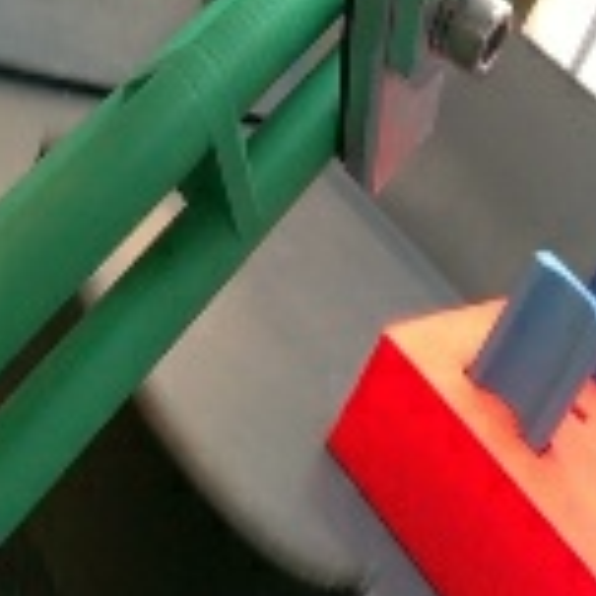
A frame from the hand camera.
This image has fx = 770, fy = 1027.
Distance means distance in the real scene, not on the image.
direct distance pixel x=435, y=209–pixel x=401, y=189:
1.2 in
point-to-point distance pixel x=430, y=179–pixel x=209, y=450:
13.9 in
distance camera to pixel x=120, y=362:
4.6 in
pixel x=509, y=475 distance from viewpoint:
11.8 in
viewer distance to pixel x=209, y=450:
11.5 in
